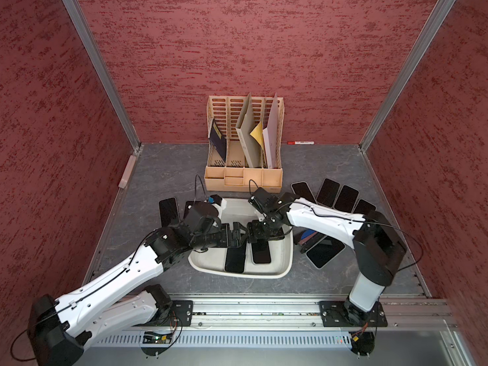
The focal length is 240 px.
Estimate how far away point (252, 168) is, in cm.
103.3
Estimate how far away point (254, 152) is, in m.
1.040
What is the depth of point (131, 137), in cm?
121.4
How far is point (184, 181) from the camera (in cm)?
108.8
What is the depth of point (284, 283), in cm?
82.0
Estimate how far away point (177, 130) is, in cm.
120.6
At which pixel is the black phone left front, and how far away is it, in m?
(169, 207), 0.997 m
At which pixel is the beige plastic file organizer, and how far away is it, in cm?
(245, 135), 91.6 cm
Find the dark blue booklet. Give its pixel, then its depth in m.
(217, 138), 1.138 m
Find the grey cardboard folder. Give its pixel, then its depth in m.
(254, 149), 1.029 m
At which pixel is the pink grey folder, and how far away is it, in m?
(270, 150), 0.959 m
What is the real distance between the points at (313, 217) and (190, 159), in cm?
76.0
